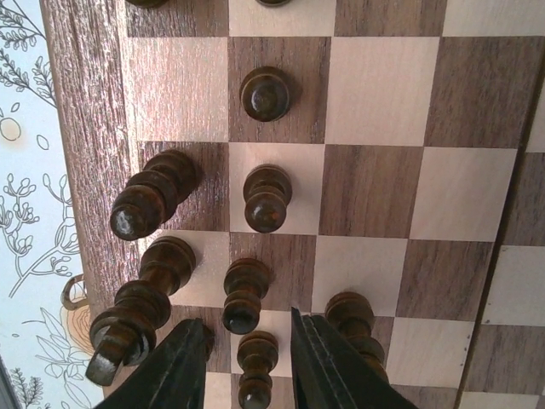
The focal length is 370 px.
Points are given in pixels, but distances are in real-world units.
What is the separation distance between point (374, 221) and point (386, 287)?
2.6cm

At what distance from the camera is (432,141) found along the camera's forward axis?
0.114 meters

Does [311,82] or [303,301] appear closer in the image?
[311,82]

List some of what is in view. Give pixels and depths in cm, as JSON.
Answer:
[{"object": "board", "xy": [430, 196], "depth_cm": 12.0}, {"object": "dark pawn", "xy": [257, 371], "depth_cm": 12.2}]

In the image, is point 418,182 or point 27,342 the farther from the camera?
point 27,342

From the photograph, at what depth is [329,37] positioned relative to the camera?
105mm

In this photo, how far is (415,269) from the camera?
0.419 feet

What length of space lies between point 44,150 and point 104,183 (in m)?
0.043

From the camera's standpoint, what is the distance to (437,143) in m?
0.114

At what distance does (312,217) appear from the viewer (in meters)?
0.123

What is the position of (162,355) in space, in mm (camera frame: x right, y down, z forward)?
(-21, 29, 69)

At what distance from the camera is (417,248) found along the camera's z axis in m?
0.125

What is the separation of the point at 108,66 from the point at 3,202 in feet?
0.285

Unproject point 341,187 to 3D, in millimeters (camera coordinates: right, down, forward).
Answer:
(22, -5, 119)

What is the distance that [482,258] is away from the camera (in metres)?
0.126

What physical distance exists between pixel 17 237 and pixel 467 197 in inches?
7.05

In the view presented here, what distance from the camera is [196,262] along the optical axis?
129mm

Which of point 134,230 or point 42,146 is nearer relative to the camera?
point 134,230
